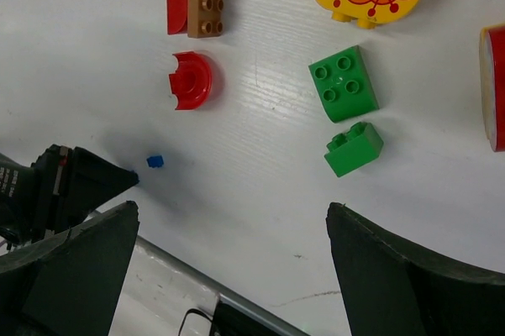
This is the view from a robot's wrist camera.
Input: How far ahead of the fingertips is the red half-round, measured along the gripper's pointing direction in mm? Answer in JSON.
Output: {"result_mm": 156}
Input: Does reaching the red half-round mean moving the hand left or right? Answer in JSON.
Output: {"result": "left"}
